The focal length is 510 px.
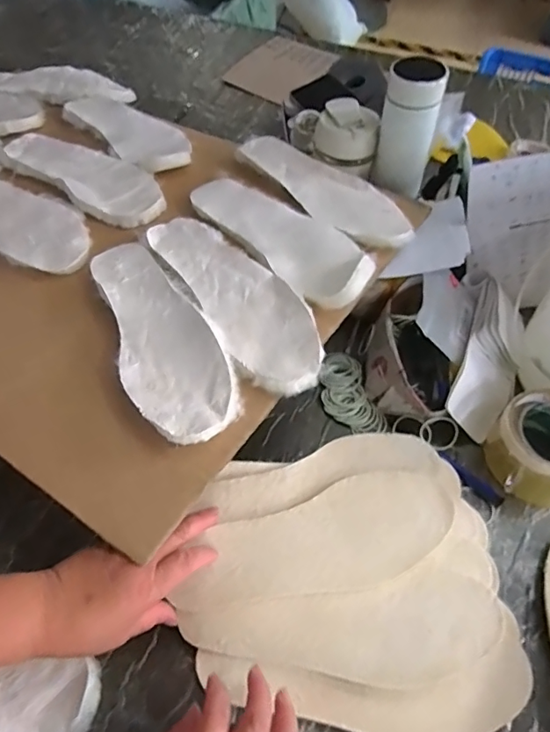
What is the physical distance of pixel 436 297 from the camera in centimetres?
55.1

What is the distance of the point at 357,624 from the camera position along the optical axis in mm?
427

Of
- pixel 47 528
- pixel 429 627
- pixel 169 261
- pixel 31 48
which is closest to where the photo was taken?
pixel 429 627

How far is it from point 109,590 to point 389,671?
233 millimetres

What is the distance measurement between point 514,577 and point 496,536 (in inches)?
1.50

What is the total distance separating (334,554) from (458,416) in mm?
194

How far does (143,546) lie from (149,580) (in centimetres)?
2.6

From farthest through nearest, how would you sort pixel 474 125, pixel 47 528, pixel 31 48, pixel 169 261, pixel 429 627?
pixel 31 48 > pixel 474 125 > pixel 169 261 > pixel 47 528 > pixel 429 627

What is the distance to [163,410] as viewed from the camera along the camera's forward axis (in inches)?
17.07

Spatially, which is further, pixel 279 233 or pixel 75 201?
pixel 75 201

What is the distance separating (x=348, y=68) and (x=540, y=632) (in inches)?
31.95

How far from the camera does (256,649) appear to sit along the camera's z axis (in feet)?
1.393

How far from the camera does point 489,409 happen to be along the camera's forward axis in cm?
55.7

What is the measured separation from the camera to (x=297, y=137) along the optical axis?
0.711m

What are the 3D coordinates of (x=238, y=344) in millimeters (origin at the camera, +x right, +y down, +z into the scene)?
(-34, -20, 480)

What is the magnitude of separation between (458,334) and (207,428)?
292mm

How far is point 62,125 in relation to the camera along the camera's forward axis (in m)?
0.776

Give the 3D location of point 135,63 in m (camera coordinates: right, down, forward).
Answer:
(-0.268, -0.583, 0.977)

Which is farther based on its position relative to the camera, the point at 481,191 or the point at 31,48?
the point at 31,48

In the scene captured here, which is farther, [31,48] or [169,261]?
[31,48]

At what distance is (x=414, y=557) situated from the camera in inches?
17.78

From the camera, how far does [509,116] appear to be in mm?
908

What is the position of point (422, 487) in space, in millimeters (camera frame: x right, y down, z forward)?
(142, 118, 490)
